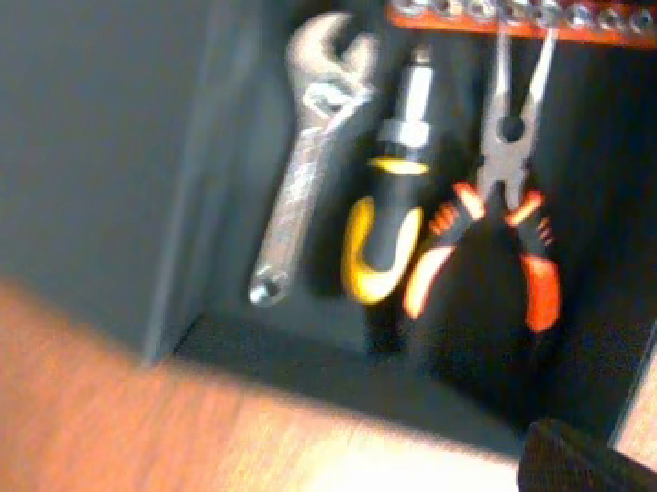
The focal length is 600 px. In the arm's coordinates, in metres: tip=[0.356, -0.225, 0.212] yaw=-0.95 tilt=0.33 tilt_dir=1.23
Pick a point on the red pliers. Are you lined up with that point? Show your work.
Red pliers: at (507, 153)
Where the gripper would land: (325, 229)
Error right in the picture ≈ 0.080 m
Error up in the picture ≈ 0.042 m
Picture right, in the arm's axes = (cos(yaw), sin(yaw)) = (cos(-0.95), sin(-0.95)) = (0.582, -0.813)
Picture up, in the arm's axes = (-sin(yaw), cos(yaw)) = (0.813, 0.582)
Move = error right × picture right + error up × picture up = 0.080 × (0.582, -0.813) + 0.042 × (0.813, 0.582) = (0.081, -0.041) m
Target = tip + move = (0.356, -0.225) + (0.081, -0.041) = (0.437, -0.266) m
Distance to move = √(0.081² + (-0.041)²) = 0.091 m
Lined up (within 0.02 m)? 0.091 ≥ 0.02, so no
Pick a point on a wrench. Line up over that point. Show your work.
Wrench: at (327, 76)
Where the gripper would land: (325, 229)
Error right in the picture ≈ -0.001 m
Error up in the picture ≈ 0.077 m
Picture right, in the arm's axes = (cos(yaw), sin(yaw)) = (cos(-0.95), sin(-0.95)) = (0.582, -0.813)
Picture up, in the arm's axes = (-sin(yaw), cos(yaw)) = (0.813, 0.582)
Move = error right × picture right + error up × picture up = -0.001 × (0.582, -0.813) + 0.077 × (0.813, 0.582) = (0.062, 0.046) m
Target = tip + move = (0.356, -0.225) + (0.062, 0.046) = (0.418, -0.179) m
Distance to move = √(0.062² + 0.046²) = 0.077 m
Lined up before moving (within 0.02 m)? 0.077 ≥ 0.02, so no
